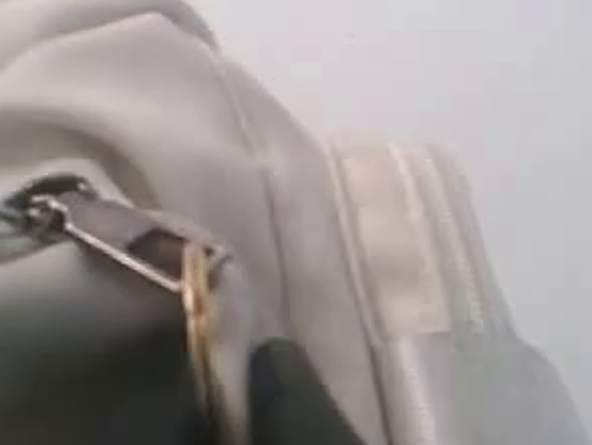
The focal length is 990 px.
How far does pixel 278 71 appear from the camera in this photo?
0.348 m

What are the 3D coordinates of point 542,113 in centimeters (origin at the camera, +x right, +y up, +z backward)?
(8.6, 3.8, -35.3)

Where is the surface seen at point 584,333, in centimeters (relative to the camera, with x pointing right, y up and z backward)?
(8.8, -3.4, -31.8)

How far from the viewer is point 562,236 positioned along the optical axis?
33.2cm

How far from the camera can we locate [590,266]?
1.077 feet

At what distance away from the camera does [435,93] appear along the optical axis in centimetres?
35.2

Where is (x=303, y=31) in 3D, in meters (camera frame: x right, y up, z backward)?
(0.003, 0.069, -0.357)

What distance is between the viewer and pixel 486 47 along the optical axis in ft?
1.194

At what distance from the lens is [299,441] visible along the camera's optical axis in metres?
0.093

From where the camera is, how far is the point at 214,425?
0.097 meters

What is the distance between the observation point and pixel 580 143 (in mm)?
350

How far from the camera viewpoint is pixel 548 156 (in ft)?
1.133
